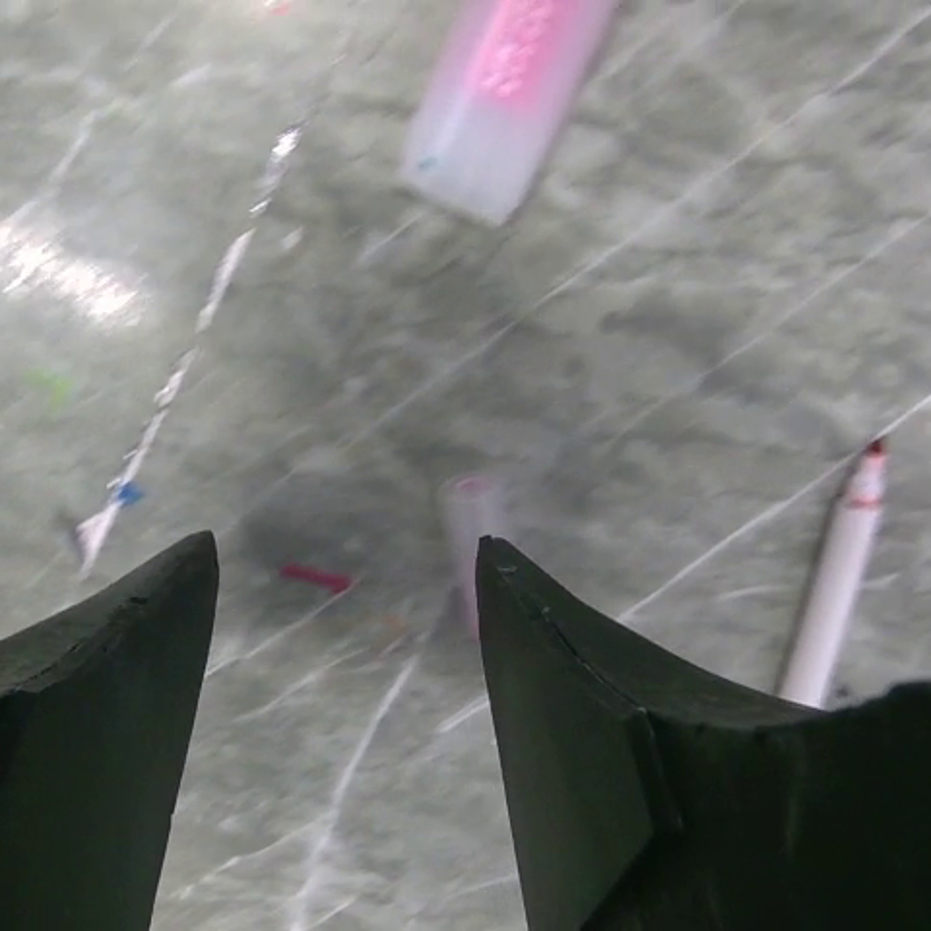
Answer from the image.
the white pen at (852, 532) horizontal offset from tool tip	4.6 in to the right
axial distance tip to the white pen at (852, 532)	0.8 in
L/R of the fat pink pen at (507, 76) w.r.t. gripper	right
